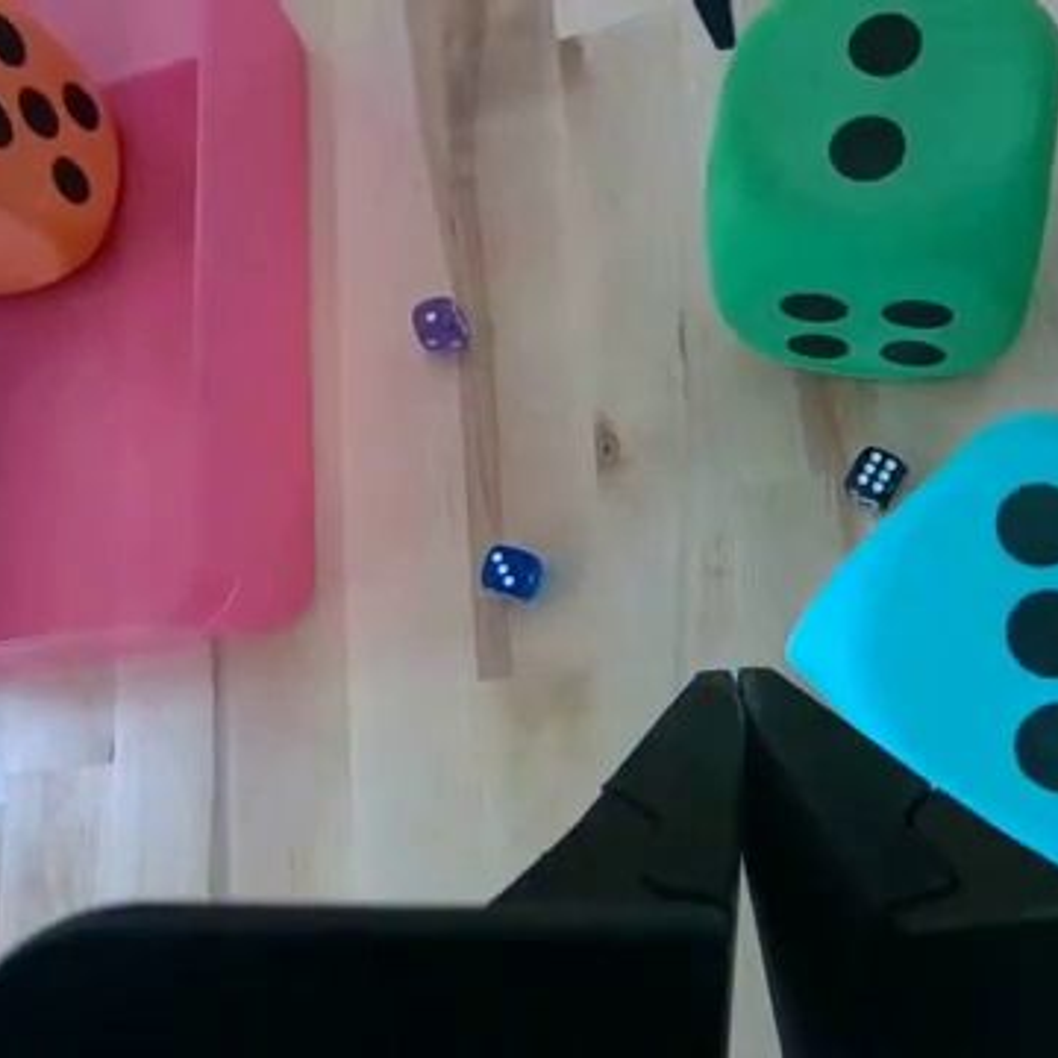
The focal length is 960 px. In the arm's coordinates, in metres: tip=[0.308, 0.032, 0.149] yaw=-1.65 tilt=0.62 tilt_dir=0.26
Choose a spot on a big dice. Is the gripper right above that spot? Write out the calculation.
Big dice: pixel (1050, 642)
Going straight down, the gripper lands at: (830, 740)
Offset right in the picture ~ 0.047 m
Offset up in the picture ~ 0.016 m
Picture right, in the arm's axes = (cos(yaw), sin(yaw)) = (cos(-1.65), sin(-1.65)) = (-0.079, -0.997)
Picture up, in the arm's axes = (-sin(yaw), cos(yaw)) = (0.997, -0.079)
Move = offset right * picture right + offset up * picture up = 0.047 * (-0.079, -0.997) + 0.016 * (0.997, -0.079) = (0.012, -0.048) m
New position = tip + move = (0.308, 0.032) + (0.012, -0.048) = (0.320, -0.016) m
Length of the move = sqrt(0.012**2 + (-0.048)**2) = 0.049 m
Lined up (within 0.02 m)? 0.049 >= 0.02, so no
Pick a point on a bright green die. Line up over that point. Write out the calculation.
Bright green die: pixel (883, 151)
Going straight down, the gripper lands at: (830, 740)
Offset right in the picture ~ 0.022 m
Offset up in the picture ~ 0.127 m
Picture right, in the arm's axes = (cos(yaw), sin(yaw)) = (cos(-1.65), sin(-1.65)) = (-0.079, -0.997)
Picture up, in the arm's axes = (-sin(yaw), cos(yaw)) = (0.997, -0.079)
Move = offset right * picture right + offset up * picture up = 0.022 * (-0.079, -0.997) + 0.127 * (0.997, -0.079) = (0.125, -0.032) m
New position = tip + move = (0.308, 0.032) + (0.125, -0.032) = (0.433, 0.000) m
Length of the move = sqrt(0.125**2 + (-0.032)**2) = 0.129 m
Already lined up (within 0.02 m)? 0.129 >= 0.02, so no
